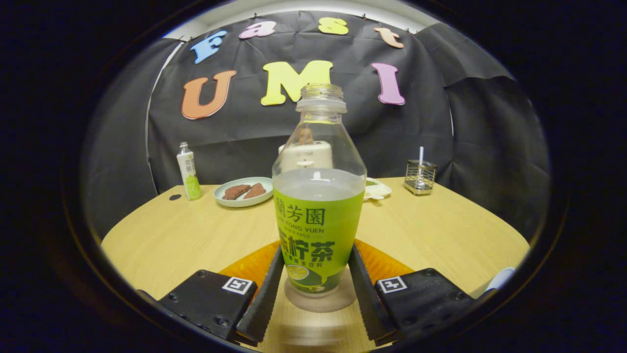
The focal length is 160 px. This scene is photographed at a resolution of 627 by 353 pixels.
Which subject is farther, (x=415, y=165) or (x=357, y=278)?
(x=415, y=165)

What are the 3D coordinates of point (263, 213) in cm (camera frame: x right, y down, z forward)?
(-12.9, 9.1, 35.3)

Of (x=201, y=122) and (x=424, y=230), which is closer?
(x=424, y=230)

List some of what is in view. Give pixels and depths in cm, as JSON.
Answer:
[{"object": "bottle", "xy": [318, 196], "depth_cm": 7.9}, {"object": "wooden table", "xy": [431, 230], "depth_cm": 24.0}]

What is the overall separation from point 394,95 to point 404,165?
0.435 metres

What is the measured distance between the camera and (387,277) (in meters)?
0.072

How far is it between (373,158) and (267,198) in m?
0.528

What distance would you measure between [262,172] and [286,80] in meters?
0.507

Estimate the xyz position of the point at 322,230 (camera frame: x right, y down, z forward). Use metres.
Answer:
(0.002, 0.031, 0.082)

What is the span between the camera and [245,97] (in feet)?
1.859

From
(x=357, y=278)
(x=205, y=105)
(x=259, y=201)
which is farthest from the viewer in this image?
(x=205, y=105)

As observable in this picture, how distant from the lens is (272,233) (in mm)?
272

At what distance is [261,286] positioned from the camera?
0.067 metres

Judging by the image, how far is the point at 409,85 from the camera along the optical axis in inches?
24.39

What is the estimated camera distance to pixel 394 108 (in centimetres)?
65.5

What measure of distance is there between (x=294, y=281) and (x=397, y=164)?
0.773 m

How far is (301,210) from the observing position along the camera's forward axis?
8.0 centimetres

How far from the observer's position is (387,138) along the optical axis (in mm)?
690
